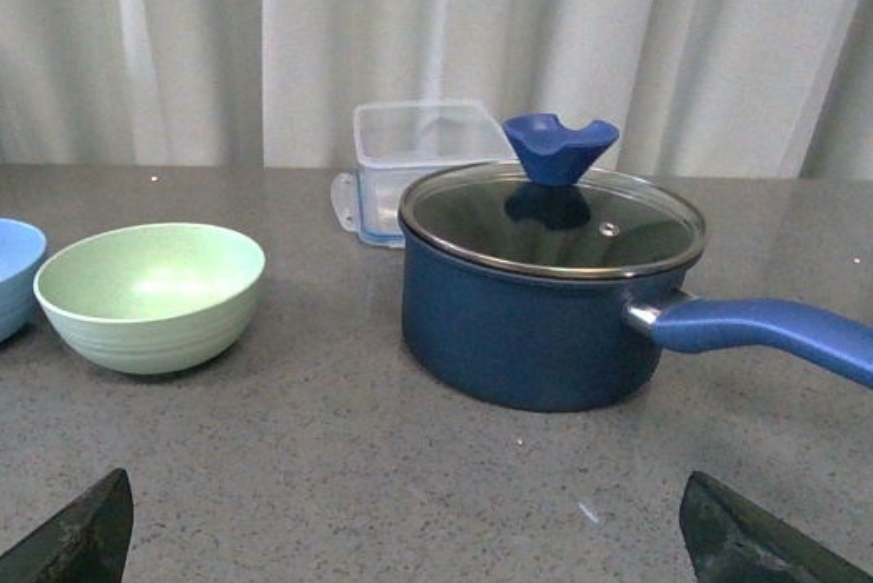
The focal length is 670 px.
(1) Tell me the sideways offset of the green bowl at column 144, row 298 relative to the end effector. Answer in inches. Use a full sentence.
Solution: I need to move sideways to line up with the green bowl, and the move is 5.6 inches to the left.
(2) lateral offset of the long blue handle from the gripper fingers (inches)? Use a full sentence.
Solution: Compared with the fingertips, the long blue handle sits off to the side by 6.9 inches to the right.
(3) How far is the green bowl from me, looking through this camera (inches)? Use a full sentence.
Solution: Measured from the camera, the green bowl is 17.7 inches away.
(4) how far forward along the gripper's axis is the long blue handle relative to the finger tips
Answer in inches. Use a full sentence.
Solution: Depth-wise, along the approach, the long blue handle lies in front of the fingers by 5.6 inches.
